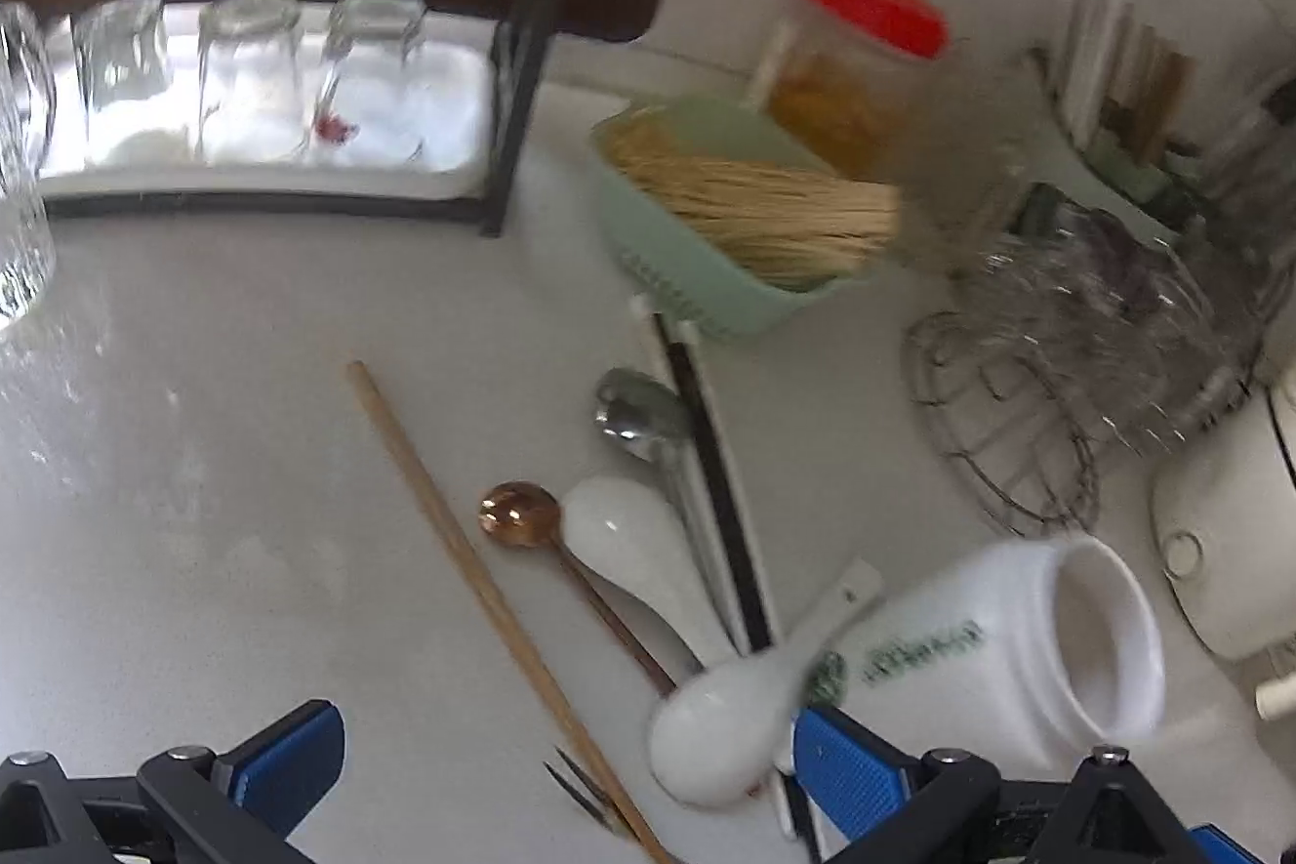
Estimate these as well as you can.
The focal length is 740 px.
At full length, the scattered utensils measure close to 7.8 centimetres.
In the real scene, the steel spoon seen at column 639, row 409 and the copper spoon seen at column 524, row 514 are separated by 7.6 centimetres, point to point.
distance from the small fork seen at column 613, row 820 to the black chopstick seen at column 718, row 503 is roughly 14.4 centimetres
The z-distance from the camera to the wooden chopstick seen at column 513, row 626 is 27.9 centimetres.
